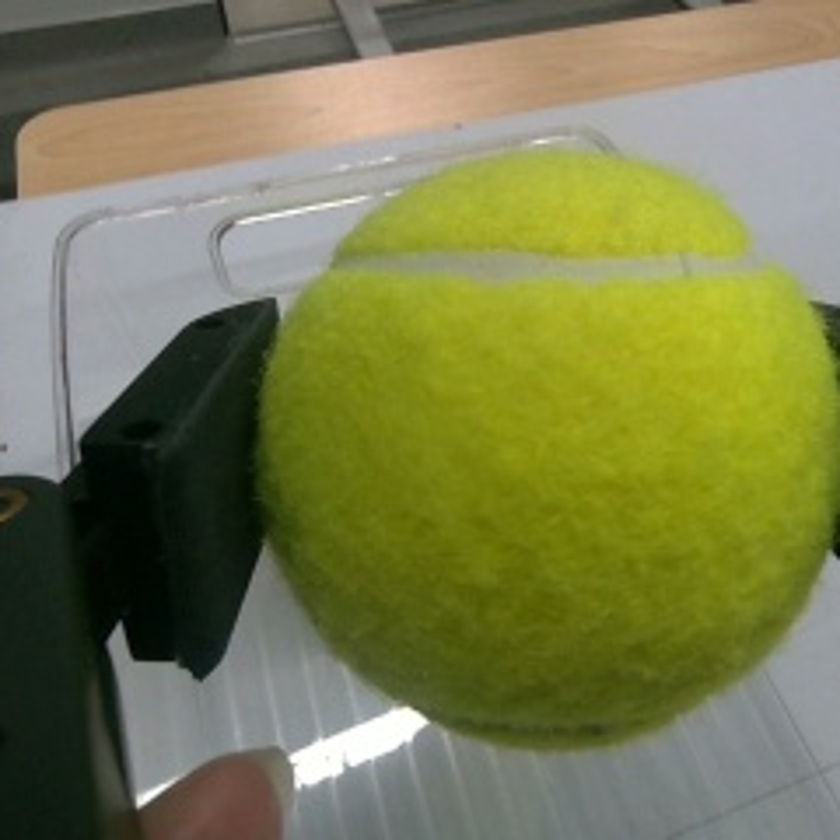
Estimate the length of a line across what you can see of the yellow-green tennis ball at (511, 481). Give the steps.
Physical size ≈ 6.7 cm
Edge pixels: (323, 632), (779, 267)
Size in the image = sqrt((779 - 323)^2 + (632 - 267)^2) = 584 px
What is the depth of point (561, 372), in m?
0.07
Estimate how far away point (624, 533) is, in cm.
7.3
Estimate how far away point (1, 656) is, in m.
0.06
